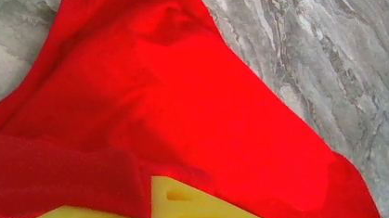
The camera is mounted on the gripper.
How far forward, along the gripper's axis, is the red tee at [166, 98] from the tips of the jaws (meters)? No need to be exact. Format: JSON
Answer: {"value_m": 0.21}
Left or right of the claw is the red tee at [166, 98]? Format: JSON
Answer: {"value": "right"}
